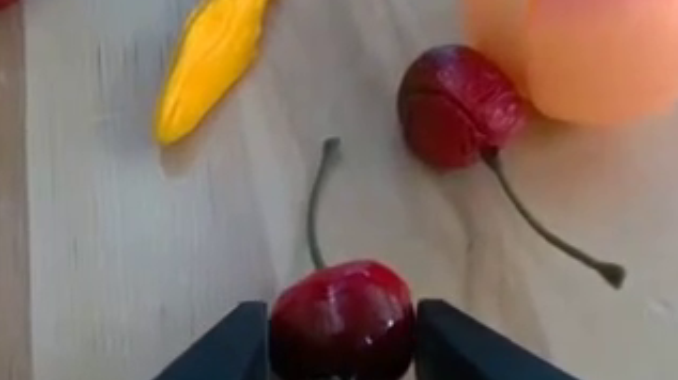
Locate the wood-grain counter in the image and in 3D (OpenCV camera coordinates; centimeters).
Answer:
(56, 359), at (-4.7, 2.8, 11.2)

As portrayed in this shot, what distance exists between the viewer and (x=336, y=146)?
0.448 feet

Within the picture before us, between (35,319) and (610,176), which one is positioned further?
(610,176)

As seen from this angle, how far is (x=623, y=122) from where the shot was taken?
13.2 centimetres

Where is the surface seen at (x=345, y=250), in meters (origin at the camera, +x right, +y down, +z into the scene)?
(0.001, 0.011, 0.125)

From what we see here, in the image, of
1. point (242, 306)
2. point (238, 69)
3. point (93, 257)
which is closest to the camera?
point (242, 306)

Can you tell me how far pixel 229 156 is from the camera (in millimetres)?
134

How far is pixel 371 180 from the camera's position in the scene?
0.133 m

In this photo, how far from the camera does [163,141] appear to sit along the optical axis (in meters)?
0.131

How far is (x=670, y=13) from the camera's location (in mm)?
116

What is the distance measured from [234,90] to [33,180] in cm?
4.3

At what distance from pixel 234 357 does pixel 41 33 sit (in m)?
0.099

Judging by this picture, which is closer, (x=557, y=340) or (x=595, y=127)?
(x=557, y=340)

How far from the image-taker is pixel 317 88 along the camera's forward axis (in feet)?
0.471

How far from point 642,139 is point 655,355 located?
0.146 feet

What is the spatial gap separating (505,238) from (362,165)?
0.030 metres

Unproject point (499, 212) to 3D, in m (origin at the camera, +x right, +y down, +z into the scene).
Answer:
(0.029, 0.004, 0.132)

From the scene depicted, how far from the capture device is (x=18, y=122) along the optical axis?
135 mm
